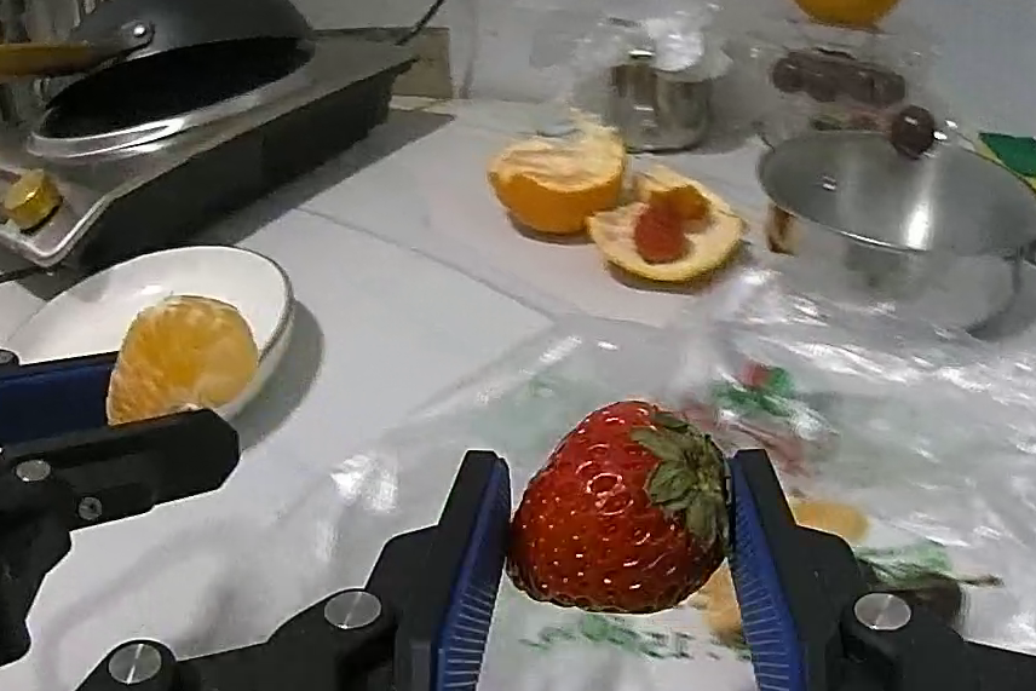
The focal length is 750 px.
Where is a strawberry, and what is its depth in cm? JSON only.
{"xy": [621, 522], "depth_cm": 10.0}
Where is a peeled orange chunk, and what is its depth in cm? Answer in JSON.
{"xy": [190, 352], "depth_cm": 13.1}
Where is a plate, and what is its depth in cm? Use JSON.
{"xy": [90, 315], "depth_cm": 37.1}
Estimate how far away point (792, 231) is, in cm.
39.3
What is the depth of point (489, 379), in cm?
27.6
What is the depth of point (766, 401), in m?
0.280
